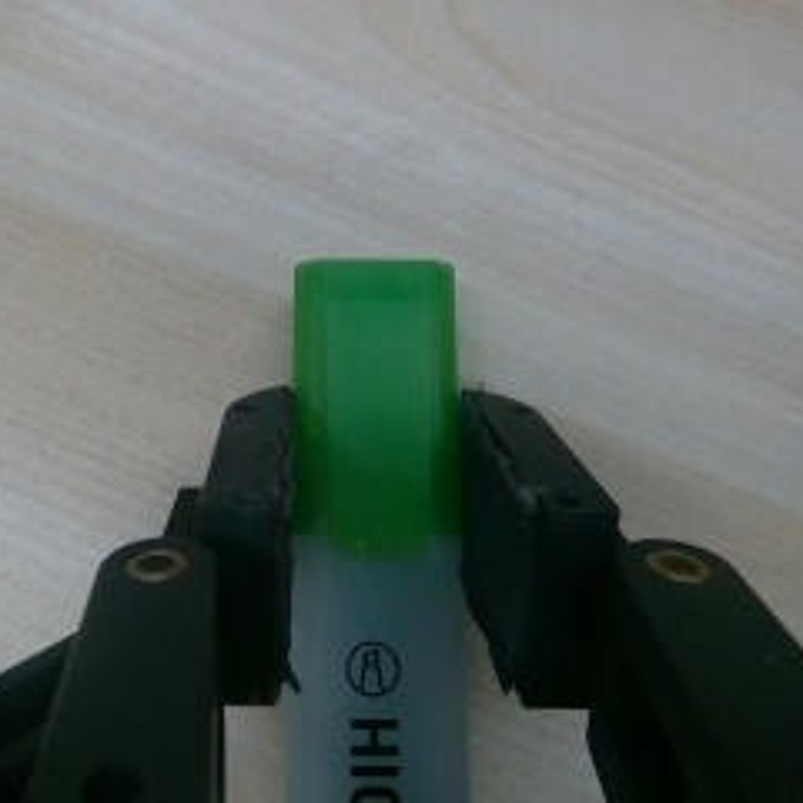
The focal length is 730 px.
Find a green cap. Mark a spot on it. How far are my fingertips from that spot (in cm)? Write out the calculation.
Where the fingertips would meet: at (370, 443), depth: about 11.2 cm
Green cap: at (376, 326), depth: about 9.0 cm
Ahead = object depth - fingertip depth = 9.0 - 11.2 = -2.2 cm
Right of the fingertips: about -0.1 cm
Down from the fingertips: about -1.6 cm
Total distance = sqrt(ahead^2 + right^2 + down^2) = sqrt((-2.2)^2 + (-0.1)^2 + (-1.6)^2) = 2.7 cm
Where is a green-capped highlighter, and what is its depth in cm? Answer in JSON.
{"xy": [376, 650], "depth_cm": 8.5}
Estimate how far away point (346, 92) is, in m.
0.13
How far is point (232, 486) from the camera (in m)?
0.07
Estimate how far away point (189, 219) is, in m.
0.12
